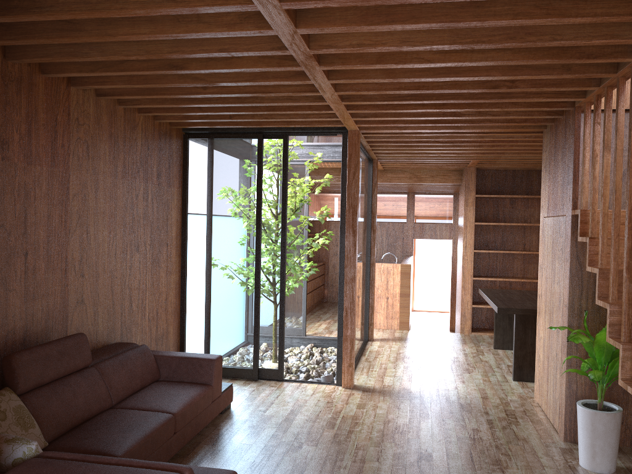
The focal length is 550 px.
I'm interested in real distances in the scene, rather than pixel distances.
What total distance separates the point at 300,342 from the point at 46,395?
174 inches

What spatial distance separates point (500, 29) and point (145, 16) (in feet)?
5.31

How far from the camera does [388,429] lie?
154 inches

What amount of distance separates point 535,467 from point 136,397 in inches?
99.7

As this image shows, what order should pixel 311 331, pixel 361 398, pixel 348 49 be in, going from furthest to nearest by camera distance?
pixel 311 331
pixel 361 398
pixel 348 49

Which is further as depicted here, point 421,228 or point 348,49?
point 421,228

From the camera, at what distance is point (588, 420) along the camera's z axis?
130 inches

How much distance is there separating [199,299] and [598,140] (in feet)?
11.7

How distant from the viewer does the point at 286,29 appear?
238 cm

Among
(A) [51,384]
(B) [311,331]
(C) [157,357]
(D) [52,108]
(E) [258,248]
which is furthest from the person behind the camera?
(B) [311,331]

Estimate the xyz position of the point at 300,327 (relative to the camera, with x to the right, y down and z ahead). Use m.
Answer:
(-0.31, 1.13, 7.11)

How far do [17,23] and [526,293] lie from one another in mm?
5588

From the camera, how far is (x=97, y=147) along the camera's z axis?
3.77m

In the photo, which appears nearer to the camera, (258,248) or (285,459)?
(285,459)

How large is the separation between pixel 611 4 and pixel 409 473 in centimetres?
262

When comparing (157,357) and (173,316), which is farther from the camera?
(173,316)

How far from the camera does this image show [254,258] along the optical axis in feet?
16.5

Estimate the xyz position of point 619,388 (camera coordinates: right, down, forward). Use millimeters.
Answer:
(1991, 1003, 3700)

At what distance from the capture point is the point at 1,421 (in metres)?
2.50

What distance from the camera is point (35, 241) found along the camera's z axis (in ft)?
10.5

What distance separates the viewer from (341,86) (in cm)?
346

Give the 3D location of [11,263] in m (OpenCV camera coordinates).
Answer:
(-1.72, 0.13, 3.01)

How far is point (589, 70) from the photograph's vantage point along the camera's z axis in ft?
9.68
